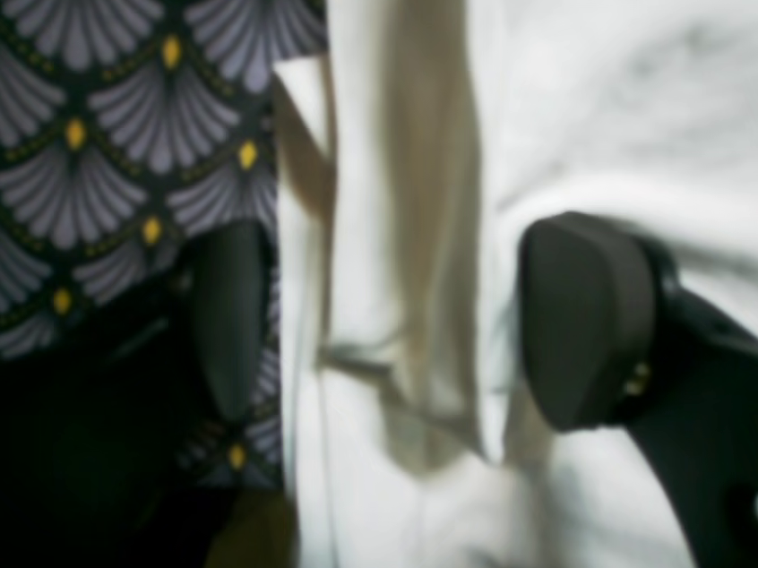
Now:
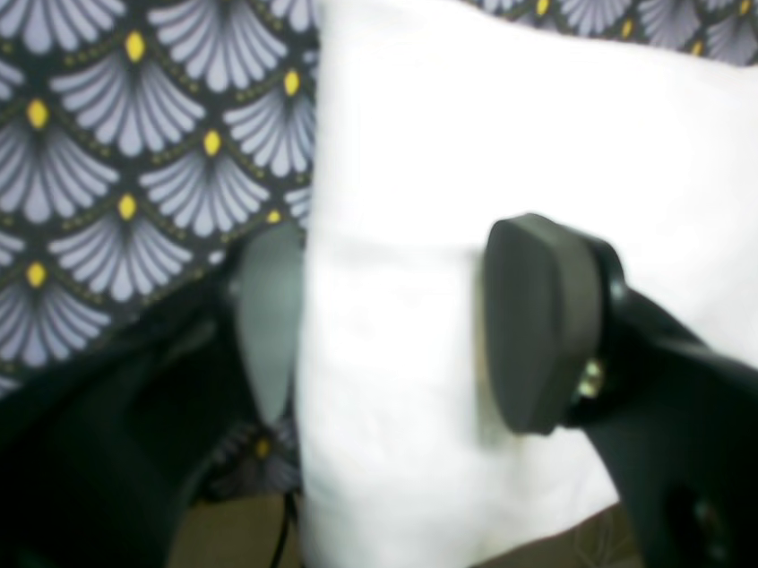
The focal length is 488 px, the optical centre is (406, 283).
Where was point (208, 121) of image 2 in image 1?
out of view
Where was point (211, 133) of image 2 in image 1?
out of view
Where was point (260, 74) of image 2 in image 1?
out of view
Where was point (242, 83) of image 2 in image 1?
out of view
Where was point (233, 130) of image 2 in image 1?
out of view
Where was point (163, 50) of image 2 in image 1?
out of view
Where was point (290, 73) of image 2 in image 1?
out of view
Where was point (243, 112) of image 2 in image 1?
out of view
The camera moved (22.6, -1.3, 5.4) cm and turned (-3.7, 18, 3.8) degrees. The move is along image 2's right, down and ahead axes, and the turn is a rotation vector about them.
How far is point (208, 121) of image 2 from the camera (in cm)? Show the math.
In image 1: out of view, so can't triangulate
Depth by eye ≈ 14.3 cm
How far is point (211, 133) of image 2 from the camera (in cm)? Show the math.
In image 1: out of view, so can't triangulate
Depth by eye ≈ 14.5 cm
